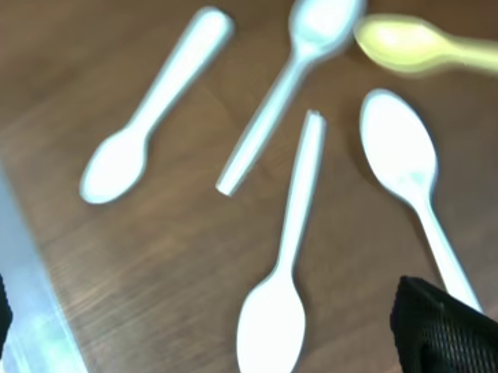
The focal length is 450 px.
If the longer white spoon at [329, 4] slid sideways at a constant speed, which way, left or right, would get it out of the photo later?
left

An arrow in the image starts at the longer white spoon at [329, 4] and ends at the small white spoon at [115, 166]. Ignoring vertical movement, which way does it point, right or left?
left

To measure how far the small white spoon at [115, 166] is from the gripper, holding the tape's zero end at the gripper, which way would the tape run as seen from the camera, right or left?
left

